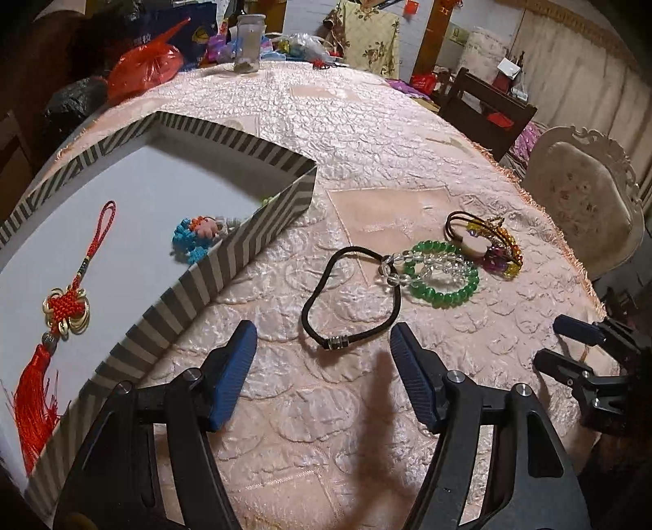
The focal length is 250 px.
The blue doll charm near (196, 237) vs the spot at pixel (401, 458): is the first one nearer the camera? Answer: nope
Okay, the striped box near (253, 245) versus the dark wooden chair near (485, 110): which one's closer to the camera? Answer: the striped box
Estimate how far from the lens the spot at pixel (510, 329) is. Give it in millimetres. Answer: about 149 millimeters
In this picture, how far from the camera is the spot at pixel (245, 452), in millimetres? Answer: about 88 millimeters
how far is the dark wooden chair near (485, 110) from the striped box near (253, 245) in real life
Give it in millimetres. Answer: about 1128 millimeters
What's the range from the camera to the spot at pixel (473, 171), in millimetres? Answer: about 304 millimeters
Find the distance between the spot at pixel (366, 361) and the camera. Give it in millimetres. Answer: about 124 millimeters
